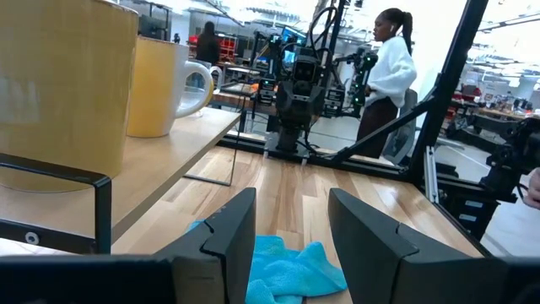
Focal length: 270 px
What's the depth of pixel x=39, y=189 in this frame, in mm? about 168 millimetres
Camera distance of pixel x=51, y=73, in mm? about 151 millimetres
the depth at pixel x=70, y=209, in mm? about 156 millimetres
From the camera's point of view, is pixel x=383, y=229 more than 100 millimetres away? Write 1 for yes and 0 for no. 0
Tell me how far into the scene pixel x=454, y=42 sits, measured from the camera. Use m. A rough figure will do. about 0.64 metres
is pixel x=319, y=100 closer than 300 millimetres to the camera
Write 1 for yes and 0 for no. 0
